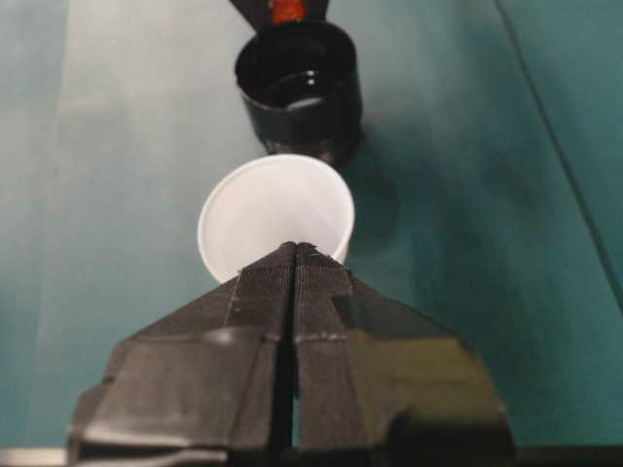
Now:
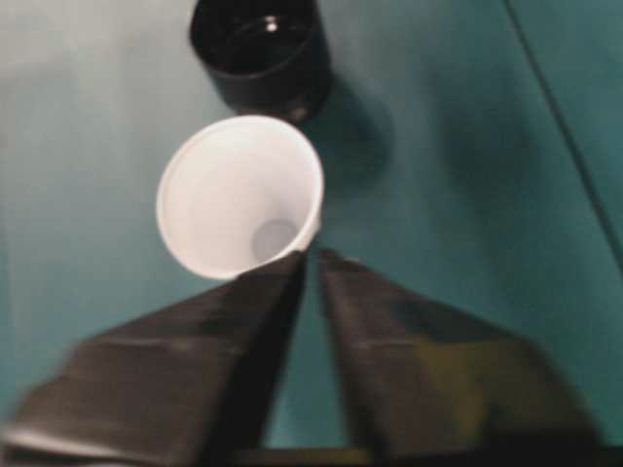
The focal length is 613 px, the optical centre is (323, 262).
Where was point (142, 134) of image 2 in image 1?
[185, 169]
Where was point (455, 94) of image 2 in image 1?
[477, 150]
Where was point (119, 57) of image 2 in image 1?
[171, 103]
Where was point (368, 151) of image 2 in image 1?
[393, 195]
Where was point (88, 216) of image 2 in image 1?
[126, 238]
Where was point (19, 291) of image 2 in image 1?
[53, 302]
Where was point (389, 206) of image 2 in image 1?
[410, 245]
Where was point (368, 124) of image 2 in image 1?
[395, 171]
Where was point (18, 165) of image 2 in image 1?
[68, 190]
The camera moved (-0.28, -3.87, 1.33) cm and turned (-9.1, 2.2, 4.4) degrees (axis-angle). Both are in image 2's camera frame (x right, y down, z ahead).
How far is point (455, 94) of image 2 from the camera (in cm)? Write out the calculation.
Same point in image 1: (477, 150)
Lens distortion: small
Without the rotation = (477, 150) rotated by (9.1, -2.2, -4.4) degrees = (445, 36)
Disparity in y = 36 - 94 = -58 px
Pixels from centre = 36 - 262 = -226 px
Depth = (focal length * move down - pixels from centre * move ahead) / disparity = (613 * (-3.87) - (-226) * 1.33) / (-58) = (-2372.31 - (-300.58)) / (-58) = -2071.73 / (-58) = 35.7 cm
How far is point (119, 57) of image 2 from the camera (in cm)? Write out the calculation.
Same point in image 1: (171, 103)
Lens distortion: small
Without the rotation = (171, 103) rotated by (9.1, -2.2, -4.4) degrees = (120, 6)
Disparity in y = 6 - 57 = -51 px
Pixels from centre = 6 - 262 = -256 px
Depth = (focal length * move down - pixels from centre * move ahead) / disparity = (613 * (-3.87) - (-256) * 1.33) / (-51) = (-2372.31 - (-340.48)) / (-51) = -2031.83 / (-51) = 39.8 cm
